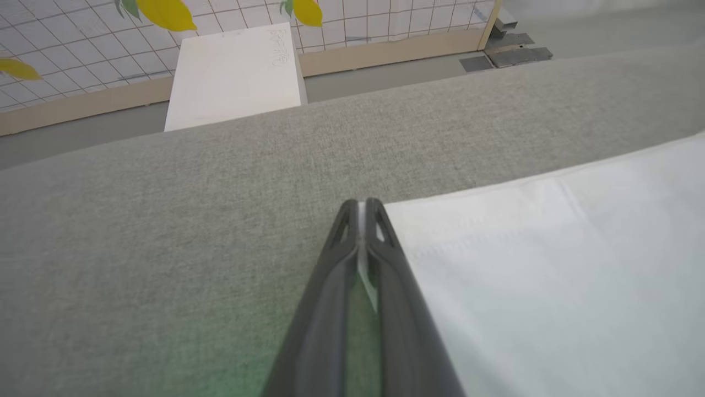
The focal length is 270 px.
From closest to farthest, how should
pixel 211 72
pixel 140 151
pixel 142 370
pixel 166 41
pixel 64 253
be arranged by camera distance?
pixel 142 370
pixel 64 253
pixel 140 151
pixel 211 72
pixel 166 41

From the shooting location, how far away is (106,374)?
0.076 m

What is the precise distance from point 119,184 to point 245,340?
8.8cm

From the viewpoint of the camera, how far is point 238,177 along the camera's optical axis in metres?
0.109

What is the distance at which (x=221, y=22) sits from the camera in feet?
1.684

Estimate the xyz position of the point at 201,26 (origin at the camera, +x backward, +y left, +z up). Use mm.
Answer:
(-514, 294, 317)

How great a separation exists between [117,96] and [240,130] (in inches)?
29.26

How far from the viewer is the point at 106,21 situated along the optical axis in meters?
0.475

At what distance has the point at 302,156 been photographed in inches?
4.43

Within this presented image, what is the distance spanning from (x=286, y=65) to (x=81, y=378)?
46.8 cm

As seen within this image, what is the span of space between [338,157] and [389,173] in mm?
22

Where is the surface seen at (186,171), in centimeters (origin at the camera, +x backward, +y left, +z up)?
(-11.2, 7.0, 0.7)

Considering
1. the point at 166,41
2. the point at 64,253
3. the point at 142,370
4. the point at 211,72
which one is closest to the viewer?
the point at 142,370

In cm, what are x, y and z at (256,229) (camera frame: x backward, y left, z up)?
(-9.6, 3.4, -1.4)

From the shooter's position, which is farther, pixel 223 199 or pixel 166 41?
pixel 166 41

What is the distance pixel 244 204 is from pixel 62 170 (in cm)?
9.7

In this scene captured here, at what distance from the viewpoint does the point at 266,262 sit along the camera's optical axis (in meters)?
0.090

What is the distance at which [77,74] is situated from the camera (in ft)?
1.821

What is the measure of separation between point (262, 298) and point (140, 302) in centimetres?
4.2

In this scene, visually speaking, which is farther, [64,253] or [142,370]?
[64,253]

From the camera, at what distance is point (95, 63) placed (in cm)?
54.1

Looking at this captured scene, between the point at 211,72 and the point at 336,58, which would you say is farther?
the point at 336,58

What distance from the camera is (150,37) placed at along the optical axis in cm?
51.7
